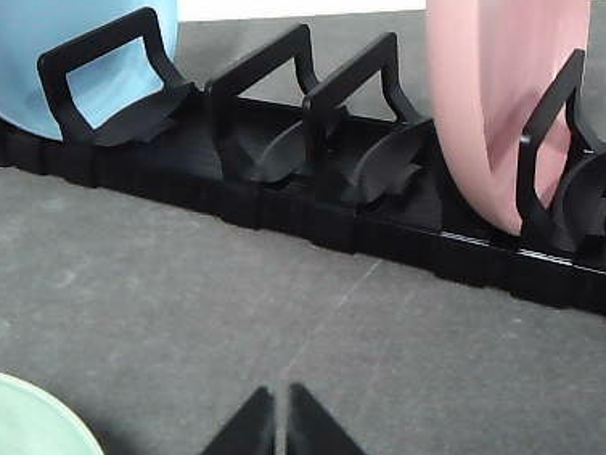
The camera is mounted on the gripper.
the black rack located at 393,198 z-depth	39 centimetres
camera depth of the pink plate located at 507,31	36 centimetres
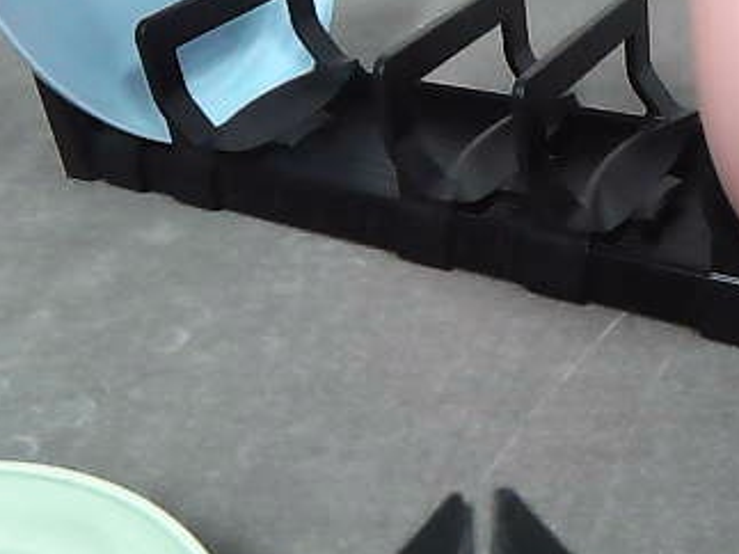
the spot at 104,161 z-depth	48 centimetres
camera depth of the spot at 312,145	48 centimetres
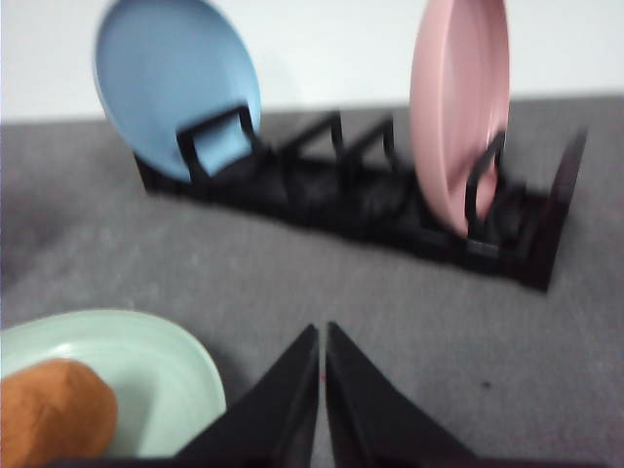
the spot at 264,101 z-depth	72 centimetres
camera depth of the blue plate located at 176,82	47 centimetres
